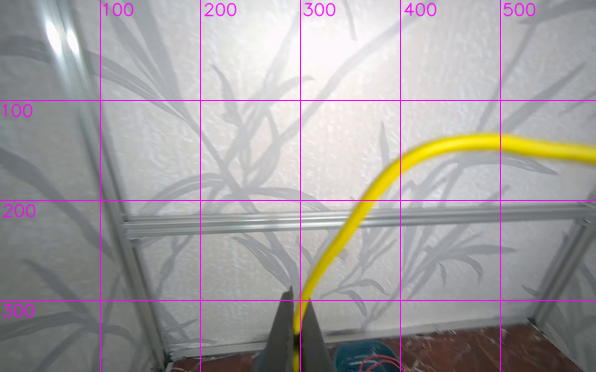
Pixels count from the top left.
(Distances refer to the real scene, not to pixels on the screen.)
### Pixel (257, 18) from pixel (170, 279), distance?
575 mm

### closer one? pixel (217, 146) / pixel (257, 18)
pixel (257, 18)

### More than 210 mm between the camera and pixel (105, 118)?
yep

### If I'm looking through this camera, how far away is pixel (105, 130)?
388 mm

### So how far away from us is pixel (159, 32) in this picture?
356 mm

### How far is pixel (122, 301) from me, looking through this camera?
468 mm

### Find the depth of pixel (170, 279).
525 mm

